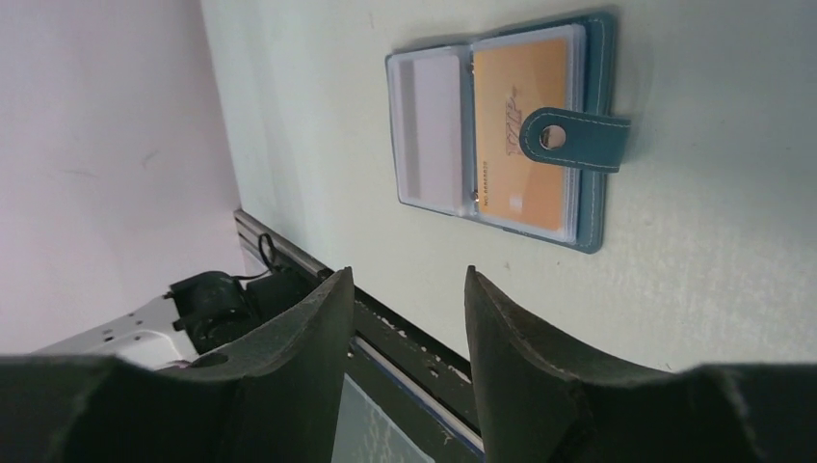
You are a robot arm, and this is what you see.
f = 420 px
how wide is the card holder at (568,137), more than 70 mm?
yep

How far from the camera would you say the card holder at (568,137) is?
174 mm

